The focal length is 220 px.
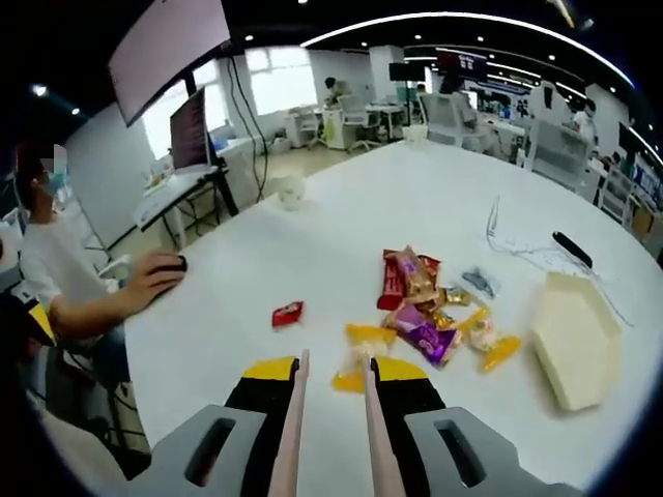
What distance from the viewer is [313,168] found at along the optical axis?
117.57 inches

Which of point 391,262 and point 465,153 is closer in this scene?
point 391,262

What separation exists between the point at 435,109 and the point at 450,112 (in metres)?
0.142

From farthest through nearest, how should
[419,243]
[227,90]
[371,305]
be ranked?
[227,90] → [419,243] → [371,305]

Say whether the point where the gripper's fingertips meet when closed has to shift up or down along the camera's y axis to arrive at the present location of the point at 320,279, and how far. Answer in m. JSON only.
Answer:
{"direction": "up", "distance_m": 0.025}

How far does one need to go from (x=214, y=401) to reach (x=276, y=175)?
10.626 feet

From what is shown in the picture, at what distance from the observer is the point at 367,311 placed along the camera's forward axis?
24.9 cm

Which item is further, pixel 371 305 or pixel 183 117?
pixel 183 117

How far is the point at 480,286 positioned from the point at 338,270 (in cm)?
19.5

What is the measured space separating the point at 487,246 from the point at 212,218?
2615 mm

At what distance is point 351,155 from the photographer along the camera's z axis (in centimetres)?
321.0

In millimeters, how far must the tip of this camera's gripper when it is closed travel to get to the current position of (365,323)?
112

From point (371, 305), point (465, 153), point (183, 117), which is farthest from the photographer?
point (465, 153)

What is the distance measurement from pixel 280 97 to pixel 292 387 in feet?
17.175

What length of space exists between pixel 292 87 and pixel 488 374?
544.7 centimetres

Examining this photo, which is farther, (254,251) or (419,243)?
(254,251)

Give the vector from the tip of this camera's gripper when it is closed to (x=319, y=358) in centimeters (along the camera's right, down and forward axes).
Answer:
(-2.8, 5.1, 8.3)

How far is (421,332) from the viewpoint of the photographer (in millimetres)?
197

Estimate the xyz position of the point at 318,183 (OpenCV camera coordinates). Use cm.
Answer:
(-4.4, -19.1, 55.1)

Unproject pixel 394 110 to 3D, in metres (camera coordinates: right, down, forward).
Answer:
(0.964, -2.413, 2.925)

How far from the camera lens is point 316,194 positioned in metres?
0.504

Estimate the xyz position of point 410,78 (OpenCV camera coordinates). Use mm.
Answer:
(1213, -2888, 2499)

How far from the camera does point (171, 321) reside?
0.876 feet

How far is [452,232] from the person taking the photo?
0.333 metres

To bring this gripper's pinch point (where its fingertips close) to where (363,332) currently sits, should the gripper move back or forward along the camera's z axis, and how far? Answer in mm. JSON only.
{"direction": "forward", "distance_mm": 94}

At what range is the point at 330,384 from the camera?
188 mm

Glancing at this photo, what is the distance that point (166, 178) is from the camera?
1391mm
